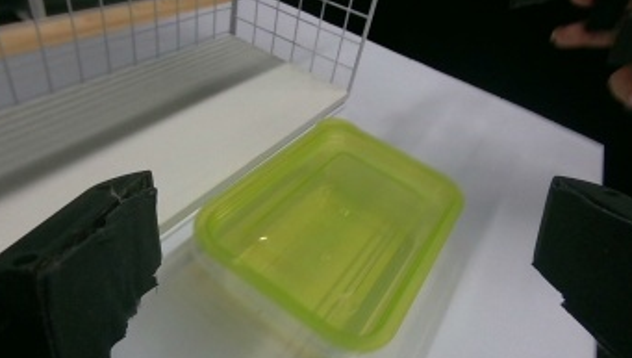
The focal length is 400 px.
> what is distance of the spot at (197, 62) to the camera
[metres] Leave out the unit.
0.383
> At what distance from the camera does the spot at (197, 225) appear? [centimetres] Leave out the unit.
19.6
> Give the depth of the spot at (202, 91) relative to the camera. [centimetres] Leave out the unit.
34.6
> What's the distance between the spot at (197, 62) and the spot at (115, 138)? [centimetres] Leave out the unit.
13.6
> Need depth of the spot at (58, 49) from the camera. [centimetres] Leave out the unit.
35.9
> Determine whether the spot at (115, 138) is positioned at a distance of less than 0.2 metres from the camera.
No.
